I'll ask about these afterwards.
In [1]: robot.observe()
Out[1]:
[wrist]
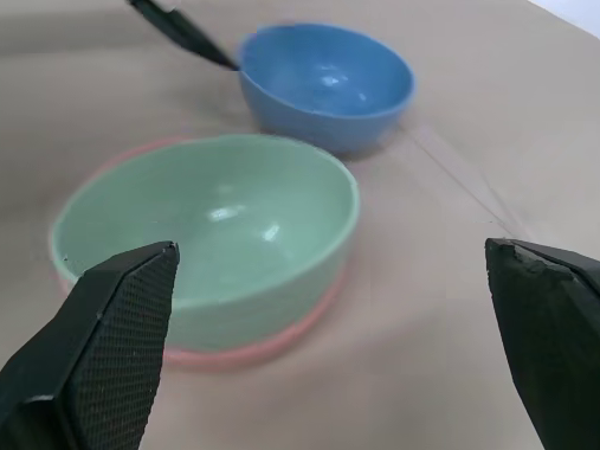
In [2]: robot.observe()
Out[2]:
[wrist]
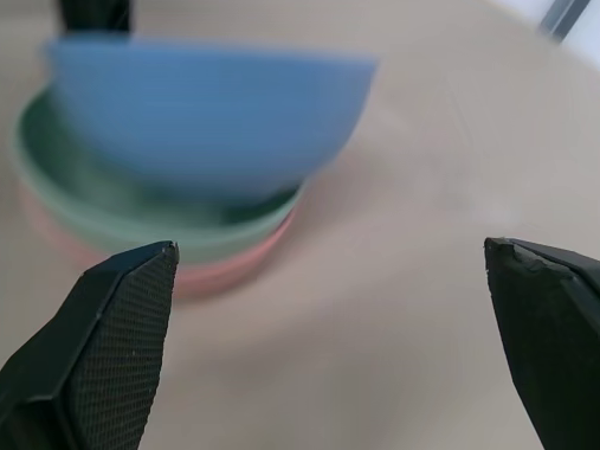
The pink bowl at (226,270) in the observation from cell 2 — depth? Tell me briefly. The pink bowl at (226,270) in the observation from cell 2 sits about 24.3 centimetres away.
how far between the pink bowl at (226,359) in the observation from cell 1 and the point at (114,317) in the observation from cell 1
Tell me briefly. Roughly 17.1 centimetres in a straight line.
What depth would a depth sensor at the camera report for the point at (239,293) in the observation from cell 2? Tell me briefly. 25.5 centimetres or so.
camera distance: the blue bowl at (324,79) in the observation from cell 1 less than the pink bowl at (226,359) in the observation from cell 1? No
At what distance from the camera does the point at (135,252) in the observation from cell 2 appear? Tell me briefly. The depth is 9.1 centimetres.
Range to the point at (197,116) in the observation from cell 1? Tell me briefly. Roughly 35.9 centimetres from the viewpoint.
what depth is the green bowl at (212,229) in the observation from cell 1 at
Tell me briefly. 27.4 centimetres or so.
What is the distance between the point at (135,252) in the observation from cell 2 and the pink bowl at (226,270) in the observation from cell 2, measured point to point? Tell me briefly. Looks like 15.4 centimetres.
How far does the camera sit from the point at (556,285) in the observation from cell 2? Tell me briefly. The depth is 7.5 centimetres.
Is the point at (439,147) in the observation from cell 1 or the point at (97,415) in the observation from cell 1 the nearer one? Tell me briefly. The point at (97,415) in the observation from cell 1 is closer.
